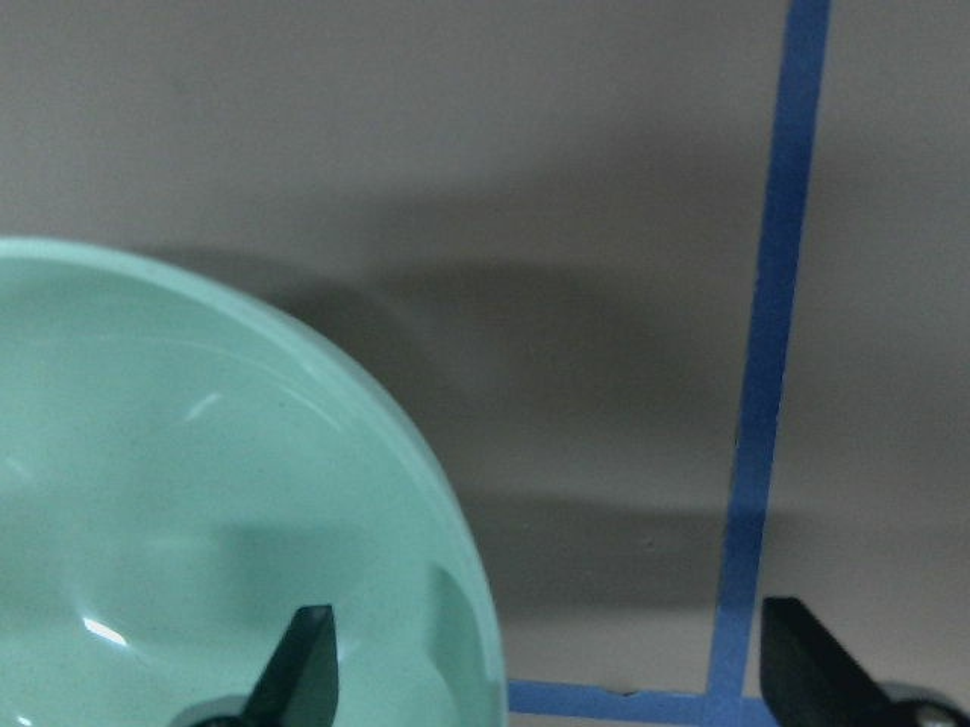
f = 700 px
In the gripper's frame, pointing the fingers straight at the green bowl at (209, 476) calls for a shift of 0.080 m left and 0.029 m up.
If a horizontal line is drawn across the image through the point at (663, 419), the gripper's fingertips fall below it.
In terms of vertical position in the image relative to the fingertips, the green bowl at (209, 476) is further up.
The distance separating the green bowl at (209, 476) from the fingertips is 0.087 m.
